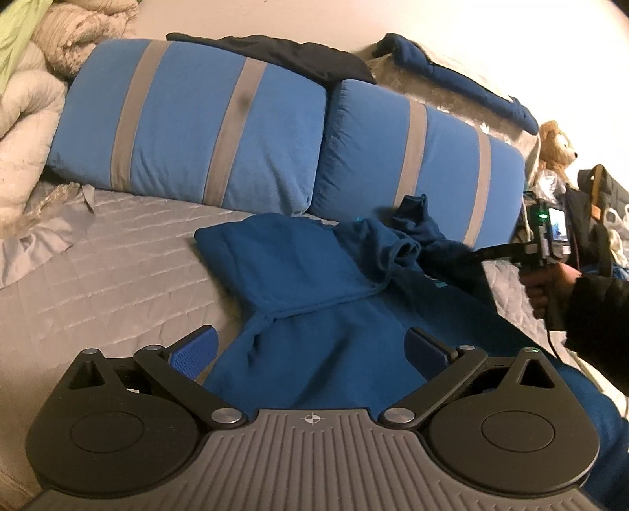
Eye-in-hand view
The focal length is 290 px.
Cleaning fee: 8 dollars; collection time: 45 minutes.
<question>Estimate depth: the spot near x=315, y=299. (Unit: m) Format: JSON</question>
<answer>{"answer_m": 0.341}</answer>
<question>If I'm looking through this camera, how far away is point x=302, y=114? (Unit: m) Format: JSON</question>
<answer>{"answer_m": 0.517}</answer>
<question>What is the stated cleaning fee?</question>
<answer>The stated cleaning fee is 8 dollars.</answer>
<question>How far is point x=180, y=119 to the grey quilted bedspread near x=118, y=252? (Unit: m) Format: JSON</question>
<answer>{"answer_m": 0.261}</answer>
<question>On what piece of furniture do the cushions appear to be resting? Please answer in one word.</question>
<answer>Bed</answer>
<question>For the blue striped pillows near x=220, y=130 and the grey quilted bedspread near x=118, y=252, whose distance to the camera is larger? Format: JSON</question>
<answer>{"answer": "blue striped pillows"}</answer>
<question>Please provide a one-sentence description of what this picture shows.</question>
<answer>A black and grey gripper is positioned before a quilted surface with dark blue fabric and two striped cushions, while a person's hand holds a handheld device at the right.</answer>
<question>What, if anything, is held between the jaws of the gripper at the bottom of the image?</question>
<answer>Nothing is visibly held.</answer>
